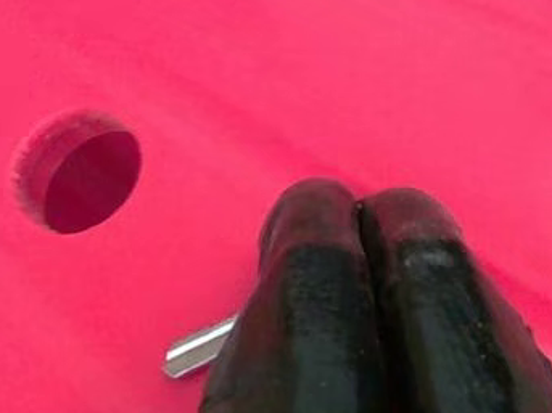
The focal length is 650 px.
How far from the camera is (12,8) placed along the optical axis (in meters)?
0.170

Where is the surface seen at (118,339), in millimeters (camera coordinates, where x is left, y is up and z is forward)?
(26, -22, 111)

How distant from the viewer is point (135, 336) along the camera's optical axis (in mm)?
110

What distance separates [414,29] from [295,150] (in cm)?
3.8

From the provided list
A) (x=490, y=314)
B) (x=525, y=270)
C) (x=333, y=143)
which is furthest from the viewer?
(x=333, y=143)

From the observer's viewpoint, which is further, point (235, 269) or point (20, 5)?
point (20, 5)

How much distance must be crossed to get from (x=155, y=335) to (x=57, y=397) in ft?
0.061

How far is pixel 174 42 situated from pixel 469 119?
0.228 ft

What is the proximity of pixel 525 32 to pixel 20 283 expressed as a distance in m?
0.109

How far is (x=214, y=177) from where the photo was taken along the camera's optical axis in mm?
123

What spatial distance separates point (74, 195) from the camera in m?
0.137

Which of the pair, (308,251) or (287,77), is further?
(287,77)

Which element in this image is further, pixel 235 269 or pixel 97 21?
pixel 97 21

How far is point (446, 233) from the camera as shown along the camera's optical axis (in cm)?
7.2

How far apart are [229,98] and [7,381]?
0.066 m

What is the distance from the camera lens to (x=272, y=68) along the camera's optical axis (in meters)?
0.137

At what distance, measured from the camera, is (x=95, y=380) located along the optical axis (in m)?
0.108

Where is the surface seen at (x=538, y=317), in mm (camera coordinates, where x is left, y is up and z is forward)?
(-40, -17, 94)

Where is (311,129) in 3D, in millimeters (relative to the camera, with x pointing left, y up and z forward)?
(-7, 15, 125)

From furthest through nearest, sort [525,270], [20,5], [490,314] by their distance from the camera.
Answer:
[20,5], [525,270], [490,314]

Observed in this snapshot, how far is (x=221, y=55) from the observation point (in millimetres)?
143

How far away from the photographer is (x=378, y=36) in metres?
0.135
